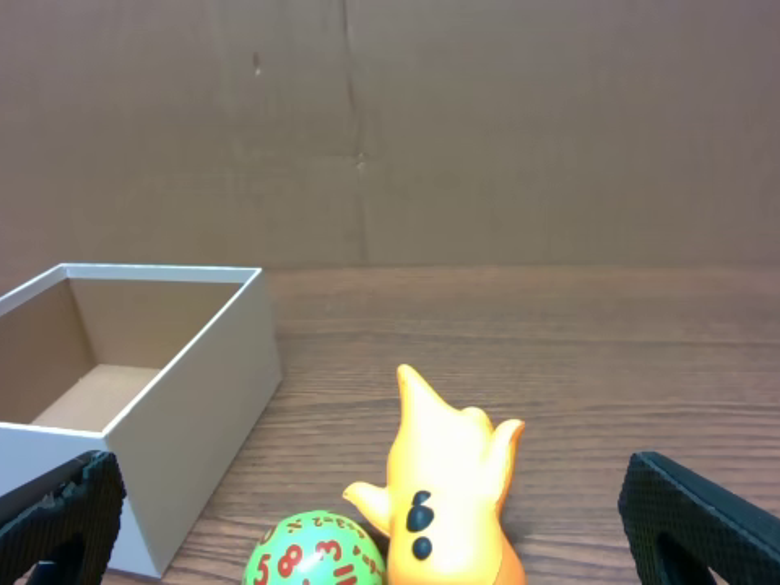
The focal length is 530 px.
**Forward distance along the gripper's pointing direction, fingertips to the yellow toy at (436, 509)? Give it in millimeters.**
103 mm

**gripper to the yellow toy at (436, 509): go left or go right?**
right

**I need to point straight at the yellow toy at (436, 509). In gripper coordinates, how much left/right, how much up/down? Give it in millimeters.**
right 32 mm / down 117 mm

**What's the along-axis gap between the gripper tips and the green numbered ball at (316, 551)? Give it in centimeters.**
8.2 cm

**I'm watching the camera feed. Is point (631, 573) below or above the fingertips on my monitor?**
below

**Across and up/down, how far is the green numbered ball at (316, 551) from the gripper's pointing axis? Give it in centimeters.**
left 2.0 cm / down 11.9 cm

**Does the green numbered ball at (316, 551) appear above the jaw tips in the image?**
no

